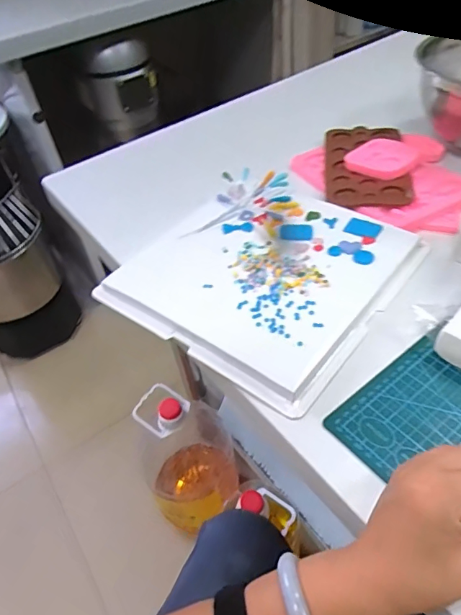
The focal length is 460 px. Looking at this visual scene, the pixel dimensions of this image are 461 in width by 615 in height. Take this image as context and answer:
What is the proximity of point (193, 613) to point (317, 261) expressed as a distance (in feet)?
1.103

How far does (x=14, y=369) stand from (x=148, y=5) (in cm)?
123.1

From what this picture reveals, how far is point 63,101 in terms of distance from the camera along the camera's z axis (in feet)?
4.043

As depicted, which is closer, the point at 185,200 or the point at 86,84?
the point at 185,200

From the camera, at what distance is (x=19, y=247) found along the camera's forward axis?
4.167ft

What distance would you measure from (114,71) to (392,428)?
119.4 cm

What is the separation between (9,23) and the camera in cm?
131.9

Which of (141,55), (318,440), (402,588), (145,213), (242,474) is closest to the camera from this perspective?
(402,588)

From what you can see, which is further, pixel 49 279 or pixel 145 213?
pixel 49 279

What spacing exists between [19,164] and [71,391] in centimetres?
75.2

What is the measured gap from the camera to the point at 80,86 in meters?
1.303

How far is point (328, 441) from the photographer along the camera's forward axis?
1.228 feet

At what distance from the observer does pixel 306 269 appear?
48.7cm

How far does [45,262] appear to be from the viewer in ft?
4.540

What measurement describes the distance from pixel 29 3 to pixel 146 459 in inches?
51.97

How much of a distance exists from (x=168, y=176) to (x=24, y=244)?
2.044 ft

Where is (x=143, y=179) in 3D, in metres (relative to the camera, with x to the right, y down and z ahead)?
(-0.157, -0.231, 0.838)

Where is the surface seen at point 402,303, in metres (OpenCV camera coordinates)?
(0.173, -0.004, 0.468)

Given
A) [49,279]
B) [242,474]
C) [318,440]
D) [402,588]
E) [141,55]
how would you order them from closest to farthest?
[402,588] < [318,440] < [242,474] < [141,55] < [49,279]

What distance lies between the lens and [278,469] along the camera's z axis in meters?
0.984

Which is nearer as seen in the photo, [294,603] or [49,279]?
[294,603]

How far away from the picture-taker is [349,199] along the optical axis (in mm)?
571

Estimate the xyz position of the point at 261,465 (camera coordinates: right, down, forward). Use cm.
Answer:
(6.8, 34.1, 100.0)
